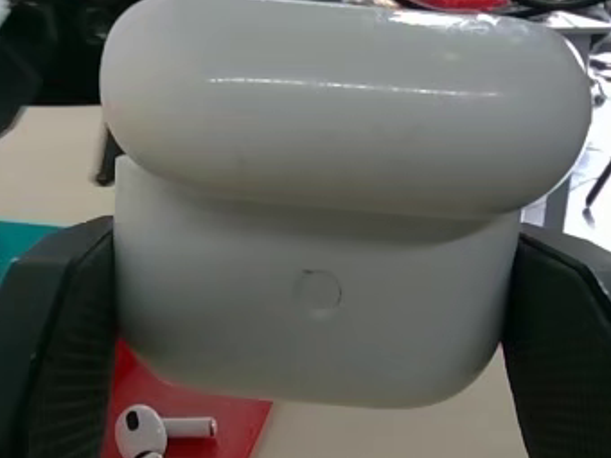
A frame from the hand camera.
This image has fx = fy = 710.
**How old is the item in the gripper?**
Can't tell from a photo.

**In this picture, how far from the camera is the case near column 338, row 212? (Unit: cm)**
~8.3cm

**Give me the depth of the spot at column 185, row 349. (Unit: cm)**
~8.9cm

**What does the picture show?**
A gripper with black fingers holds a white earbud case above a pale surface, where a white earbud lies on something red.

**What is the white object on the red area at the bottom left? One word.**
Earbud

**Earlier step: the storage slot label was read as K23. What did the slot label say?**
K23

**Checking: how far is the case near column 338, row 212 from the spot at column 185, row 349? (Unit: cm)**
~2.6cm

